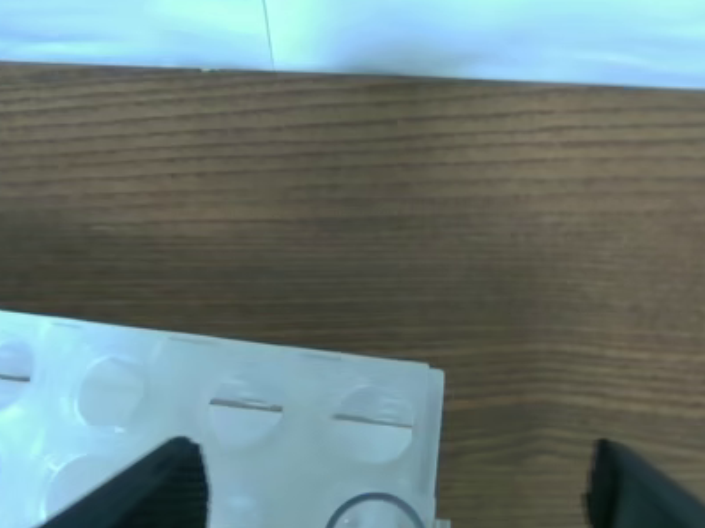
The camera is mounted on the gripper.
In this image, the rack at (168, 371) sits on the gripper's left.
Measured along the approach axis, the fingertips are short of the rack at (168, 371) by 35 millimetres.
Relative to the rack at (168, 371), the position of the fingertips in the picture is lower.
